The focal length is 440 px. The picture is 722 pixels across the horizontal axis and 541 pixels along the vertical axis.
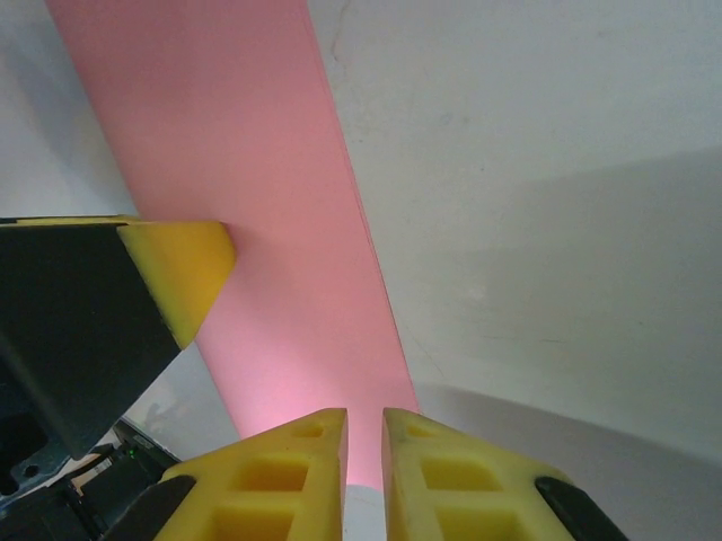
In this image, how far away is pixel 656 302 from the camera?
7.3cm

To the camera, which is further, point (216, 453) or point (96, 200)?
point (96, 200)

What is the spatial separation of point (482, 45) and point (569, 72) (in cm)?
1.5

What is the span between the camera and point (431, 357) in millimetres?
115

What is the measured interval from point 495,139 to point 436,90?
0.048 feet

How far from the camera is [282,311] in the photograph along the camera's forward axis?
0.156m

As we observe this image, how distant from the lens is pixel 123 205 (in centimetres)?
21.2

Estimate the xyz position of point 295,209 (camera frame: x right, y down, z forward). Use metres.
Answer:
(-0.018, -0.017, 0.125)

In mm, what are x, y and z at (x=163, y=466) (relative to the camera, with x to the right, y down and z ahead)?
(-192, 192, 431)

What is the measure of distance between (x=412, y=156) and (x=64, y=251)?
8.3 cm

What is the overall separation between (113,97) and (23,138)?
15.8cm

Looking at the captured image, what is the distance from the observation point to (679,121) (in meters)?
0.061

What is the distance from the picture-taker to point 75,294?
0.342 feet

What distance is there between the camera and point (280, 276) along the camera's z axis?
14.6 cm

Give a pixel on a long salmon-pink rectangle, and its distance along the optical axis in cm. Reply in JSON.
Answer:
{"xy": [248, 169], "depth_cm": 13.2}

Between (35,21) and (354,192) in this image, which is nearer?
(354,192)

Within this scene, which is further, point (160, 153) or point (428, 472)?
point (160, 153)

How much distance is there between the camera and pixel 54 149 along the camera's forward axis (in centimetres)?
24.4
